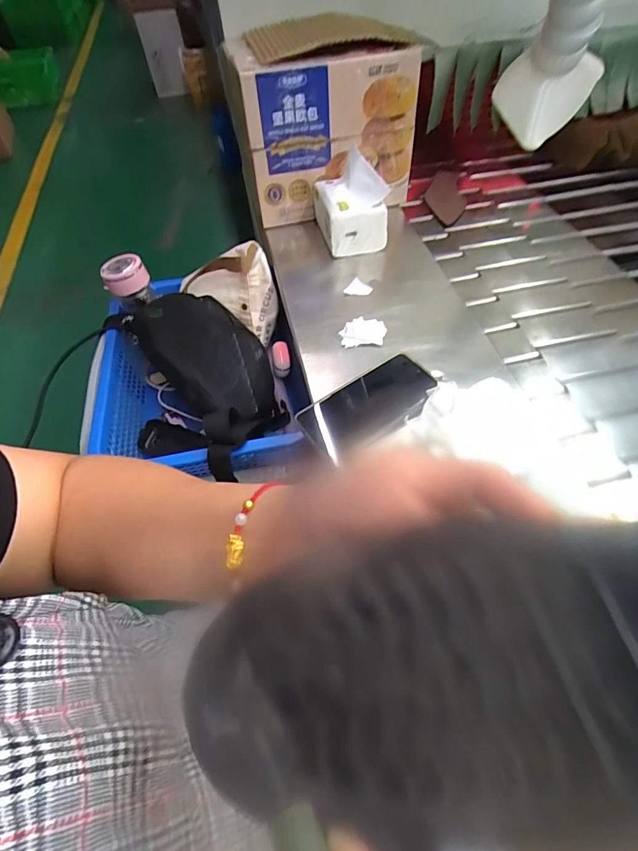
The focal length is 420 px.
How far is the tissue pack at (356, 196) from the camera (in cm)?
68.0
